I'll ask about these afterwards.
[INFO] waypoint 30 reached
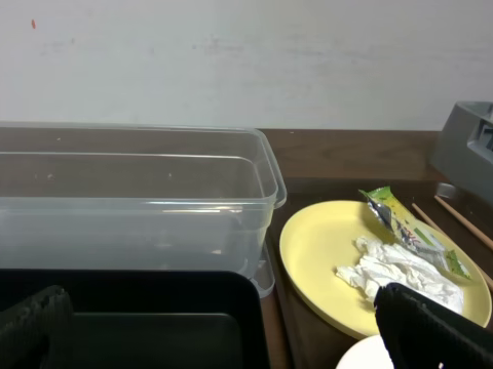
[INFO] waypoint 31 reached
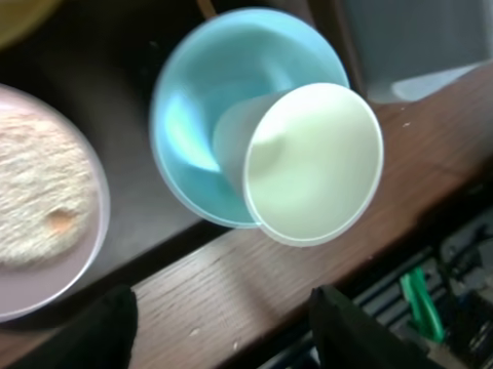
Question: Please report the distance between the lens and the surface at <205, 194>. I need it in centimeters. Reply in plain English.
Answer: Approximately 20 centimeters.

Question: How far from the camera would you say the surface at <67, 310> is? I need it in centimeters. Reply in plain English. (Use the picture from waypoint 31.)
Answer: That's 22 centimeters.

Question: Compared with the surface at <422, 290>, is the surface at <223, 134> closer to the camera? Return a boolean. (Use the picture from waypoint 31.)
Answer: True

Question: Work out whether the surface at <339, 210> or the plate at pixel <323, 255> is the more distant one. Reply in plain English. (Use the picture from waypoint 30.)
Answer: The farther one is the surface at <339, 210>.

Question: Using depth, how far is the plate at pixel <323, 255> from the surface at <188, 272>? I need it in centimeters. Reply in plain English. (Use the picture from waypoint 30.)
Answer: approx 15 centimeters

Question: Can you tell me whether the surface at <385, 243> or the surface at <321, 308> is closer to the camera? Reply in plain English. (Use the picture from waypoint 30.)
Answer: Pretty sure it's the surface at <321, 308>.

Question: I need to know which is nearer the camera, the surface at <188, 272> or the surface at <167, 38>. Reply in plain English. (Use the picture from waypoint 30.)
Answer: The nearer one is the surface at <188, 272>.

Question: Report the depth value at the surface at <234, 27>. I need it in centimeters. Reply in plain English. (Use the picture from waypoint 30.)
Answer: Depth: 53 centimeters.

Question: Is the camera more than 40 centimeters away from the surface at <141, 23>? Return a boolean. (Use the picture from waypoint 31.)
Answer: False

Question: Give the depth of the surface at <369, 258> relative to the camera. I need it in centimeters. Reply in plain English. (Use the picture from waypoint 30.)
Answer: I'd say 33 centimeters.

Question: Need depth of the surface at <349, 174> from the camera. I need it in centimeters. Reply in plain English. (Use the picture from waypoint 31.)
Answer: Roughly 18 centimeters from the viewpoint.

